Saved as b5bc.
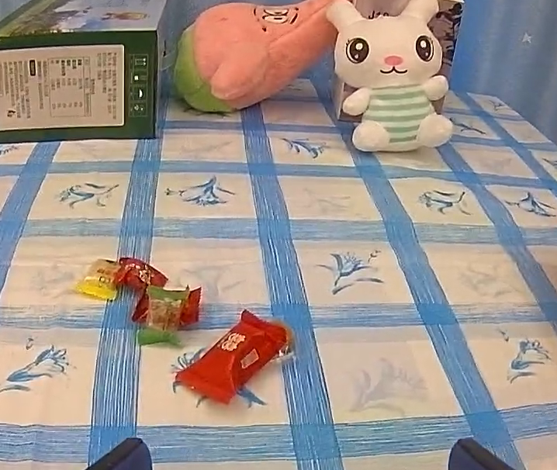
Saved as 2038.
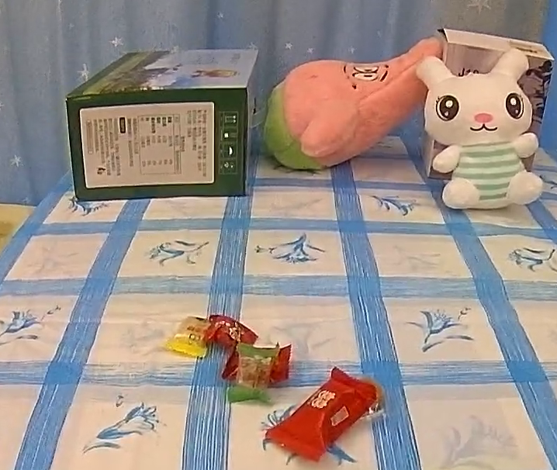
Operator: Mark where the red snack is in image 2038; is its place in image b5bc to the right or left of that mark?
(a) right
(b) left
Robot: b
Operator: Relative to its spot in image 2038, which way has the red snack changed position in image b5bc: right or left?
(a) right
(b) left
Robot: b
